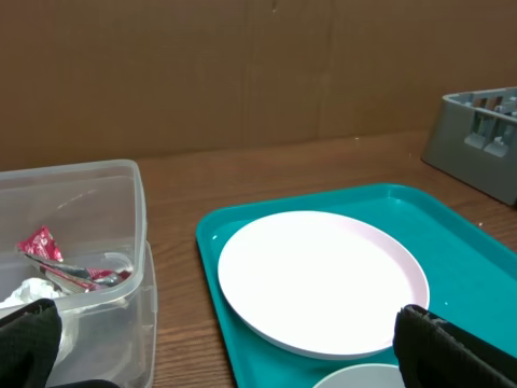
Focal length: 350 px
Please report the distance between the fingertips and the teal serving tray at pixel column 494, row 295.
13 inches
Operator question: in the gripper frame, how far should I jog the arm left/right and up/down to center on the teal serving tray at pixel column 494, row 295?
Right: 10 inches / down: 6 inches
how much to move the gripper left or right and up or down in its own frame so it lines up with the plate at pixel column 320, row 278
Right: 3 inches / down: 6 inches
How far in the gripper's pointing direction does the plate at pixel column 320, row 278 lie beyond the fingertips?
8 inches
